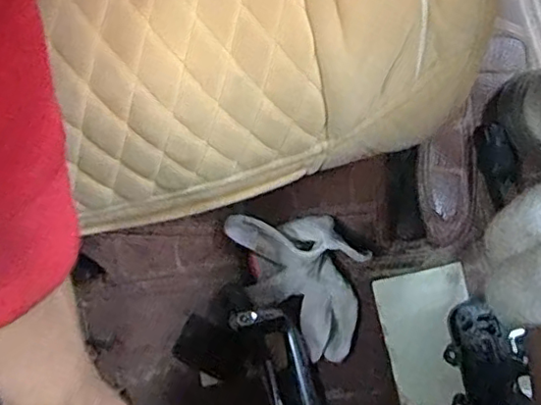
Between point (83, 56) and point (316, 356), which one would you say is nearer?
point (83, 56)

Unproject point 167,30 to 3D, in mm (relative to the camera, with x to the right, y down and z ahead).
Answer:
(-53, -89, 293)

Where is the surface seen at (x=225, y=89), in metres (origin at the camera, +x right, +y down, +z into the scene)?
(-0.024, -0.061, 0.306)

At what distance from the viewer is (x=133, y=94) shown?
0.30 m

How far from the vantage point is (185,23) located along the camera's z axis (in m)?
0.29

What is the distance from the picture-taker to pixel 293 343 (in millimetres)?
523

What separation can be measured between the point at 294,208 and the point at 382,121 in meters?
0.15

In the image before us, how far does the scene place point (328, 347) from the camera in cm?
51.4

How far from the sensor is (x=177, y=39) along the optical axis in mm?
294

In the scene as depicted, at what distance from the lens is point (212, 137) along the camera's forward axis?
12.93 inches

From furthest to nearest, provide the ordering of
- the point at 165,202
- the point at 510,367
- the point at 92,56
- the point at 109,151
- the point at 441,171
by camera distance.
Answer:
the point at 441,171 → the point at 510,367 → the point at 165,202 → the point at 109,151 → the point at 92,56

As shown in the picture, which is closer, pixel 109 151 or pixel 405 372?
pixel 109 151

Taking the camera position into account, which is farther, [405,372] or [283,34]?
[405,372]

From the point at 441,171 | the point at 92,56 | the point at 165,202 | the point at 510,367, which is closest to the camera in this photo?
the point at 92,56

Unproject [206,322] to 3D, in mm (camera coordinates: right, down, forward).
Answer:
(-55, 102, 537)

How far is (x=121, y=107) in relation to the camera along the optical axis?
306mm

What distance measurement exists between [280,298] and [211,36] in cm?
27.7

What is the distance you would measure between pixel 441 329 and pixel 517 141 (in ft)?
0.57

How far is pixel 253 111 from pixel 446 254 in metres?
0.27

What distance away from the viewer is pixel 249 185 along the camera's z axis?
1.234ft

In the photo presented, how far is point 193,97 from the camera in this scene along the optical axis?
1.007 feet

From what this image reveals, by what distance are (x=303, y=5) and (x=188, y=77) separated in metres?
0.07

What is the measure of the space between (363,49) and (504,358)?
0.27 meters
